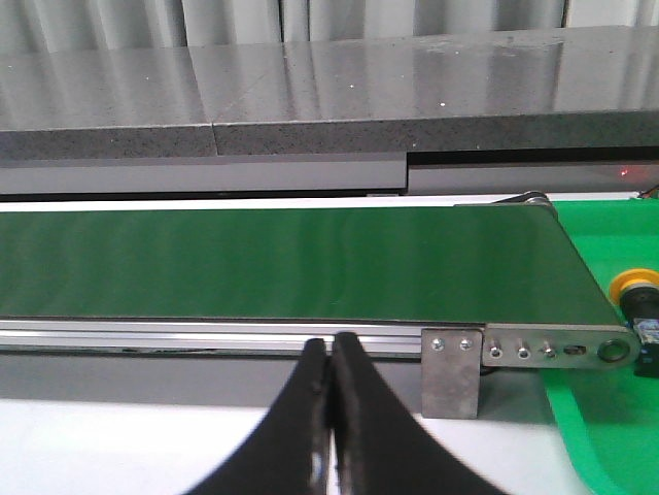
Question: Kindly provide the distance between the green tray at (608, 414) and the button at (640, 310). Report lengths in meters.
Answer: 0.079 m

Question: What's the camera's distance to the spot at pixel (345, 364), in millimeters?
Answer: 96 mm

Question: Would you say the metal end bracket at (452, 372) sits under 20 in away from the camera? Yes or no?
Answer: yes

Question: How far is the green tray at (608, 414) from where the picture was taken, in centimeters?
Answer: 30.4 cm

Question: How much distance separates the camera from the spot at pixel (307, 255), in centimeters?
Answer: 35.9 cm

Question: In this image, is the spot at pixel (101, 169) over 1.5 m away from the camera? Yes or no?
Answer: no

